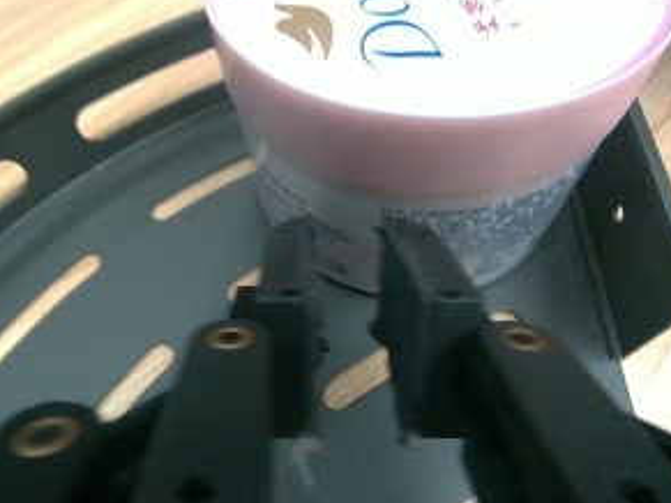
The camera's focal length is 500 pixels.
Input: Compute the depth of the spot at pixel <561, 197> in camera coordinates. Reply in plain English.
Output: Somewhere near 124 millimeters.
Input: Estimate the camera's range to the spot at pixel <411, 121>. Reply in plain English.
Output: It's 85 millimeters away.
Input: Let me check the distance from the spot at pixel <402, 280> to the spot at pixel <160, 141>. Reply in plain English.
Output: About 120 millimeters, straight-line.
Input: in the picture how much farther away the spot at pixel <545, 250> is than the spot at pixel <323, 476>
Reply in plain English.
Output: Looks like 27 millimeters.
Input: Tell me if the spot at pixel <63, 183> is farther away than the spot at pixel <402, 280>. Reply YES or NO.
Output: YES
Input: Tell me the distance from the viewpoint to the spot at pixel <160, 141>. Reply in plain English.
Output: 170 millimeters or so.
Input: Determine the distance from the spot at pixel <545, 250> to the spot at pixel <561, 197>. Reply in plain English.
Output: Roughly 27 millimeters in a straight line.
Input: How much distance lies between the spot at pixel <323, 476> and the spot at pixel <63, 183>, point to point? Reply in plain English.
Output: Somewhere around 121 millimeters.
